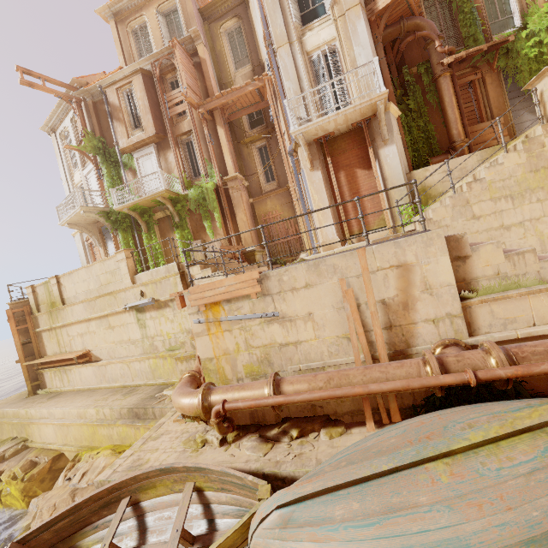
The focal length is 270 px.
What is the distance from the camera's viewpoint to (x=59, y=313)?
1377cm

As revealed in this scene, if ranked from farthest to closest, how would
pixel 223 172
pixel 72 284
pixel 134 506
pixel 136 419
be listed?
1. pixel 223 172
2. pixel 72 284
3. pixel 136 419
4. pixel 134 506

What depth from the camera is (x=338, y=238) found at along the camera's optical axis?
10.6 meters

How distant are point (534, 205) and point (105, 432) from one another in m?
15.0

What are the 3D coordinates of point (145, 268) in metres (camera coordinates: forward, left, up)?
(17.36, 8.16, 0.35)

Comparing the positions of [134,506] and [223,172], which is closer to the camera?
[134,506]

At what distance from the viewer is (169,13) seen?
1661 centimetres

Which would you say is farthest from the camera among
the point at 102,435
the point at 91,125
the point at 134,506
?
the point at 91,125

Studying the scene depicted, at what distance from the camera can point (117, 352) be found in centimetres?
1216

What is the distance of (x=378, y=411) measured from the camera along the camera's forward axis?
5.36 m

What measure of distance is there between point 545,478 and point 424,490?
1142 mm

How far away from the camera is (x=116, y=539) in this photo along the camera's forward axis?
5199 mm

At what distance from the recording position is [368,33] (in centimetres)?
1000

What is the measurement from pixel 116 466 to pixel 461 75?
58.9 ft

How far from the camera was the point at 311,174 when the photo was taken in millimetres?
10789

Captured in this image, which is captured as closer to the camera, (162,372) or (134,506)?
(134,506)

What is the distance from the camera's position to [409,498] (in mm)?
2889

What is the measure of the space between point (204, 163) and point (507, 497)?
17.1 meters

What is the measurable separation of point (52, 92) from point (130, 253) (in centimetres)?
1335

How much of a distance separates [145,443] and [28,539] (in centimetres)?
231

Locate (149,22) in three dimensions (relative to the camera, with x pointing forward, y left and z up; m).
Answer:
(16.50, 7.50, 15.13)

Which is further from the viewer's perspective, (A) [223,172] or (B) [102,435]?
(A) [223,172]

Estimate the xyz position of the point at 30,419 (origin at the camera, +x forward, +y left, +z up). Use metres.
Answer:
(11.93, 10.61, -6.36)
